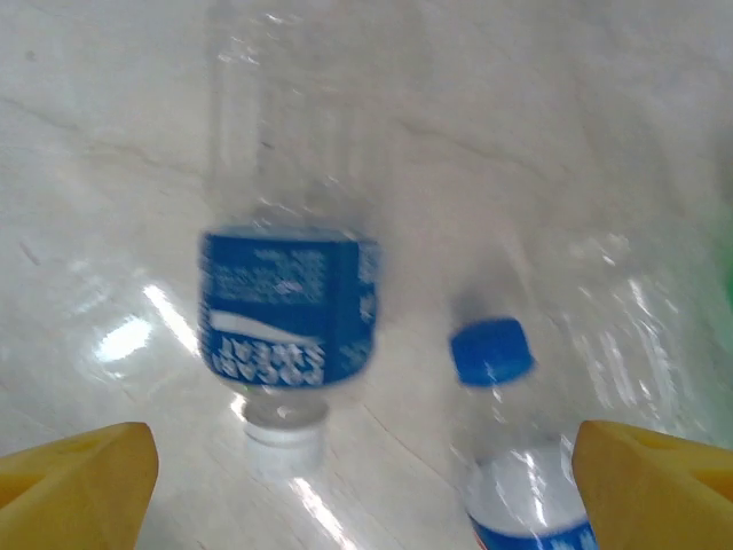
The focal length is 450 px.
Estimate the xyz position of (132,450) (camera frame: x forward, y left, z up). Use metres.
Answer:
(0.084, 0.043, -0.033)

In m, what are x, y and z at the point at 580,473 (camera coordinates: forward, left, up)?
(0.091, -0.045, -0.040)

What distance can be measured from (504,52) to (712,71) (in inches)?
3.61

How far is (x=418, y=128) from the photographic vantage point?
0.621 feet

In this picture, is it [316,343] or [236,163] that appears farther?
[236,163]

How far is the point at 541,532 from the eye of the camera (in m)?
0.160

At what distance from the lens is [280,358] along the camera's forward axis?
0.134 metres

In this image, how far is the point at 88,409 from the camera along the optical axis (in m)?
0.200

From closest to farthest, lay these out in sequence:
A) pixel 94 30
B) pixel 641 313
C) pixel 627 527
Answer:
pixel 627 527 → pixel 94 30 → pixel 641 313

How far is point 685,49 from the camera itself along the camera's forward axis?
7.47 inches

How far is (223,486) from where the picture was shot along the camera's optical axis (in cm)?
20.9

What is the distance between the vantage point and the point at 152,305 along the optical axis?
194mm

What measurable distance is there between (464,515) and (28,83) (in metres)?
0.270

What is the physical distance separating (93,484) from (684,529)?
0.090 meters

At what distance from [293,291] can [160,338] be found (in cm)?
9.7

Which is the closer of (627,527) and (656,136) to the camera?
(627,527)

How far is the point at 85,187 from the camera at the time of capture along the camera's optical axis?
0.609 ft

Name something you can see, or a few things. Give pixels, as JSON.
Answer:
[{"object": "blue-labelled clear bottle", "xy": [286, 309]}]
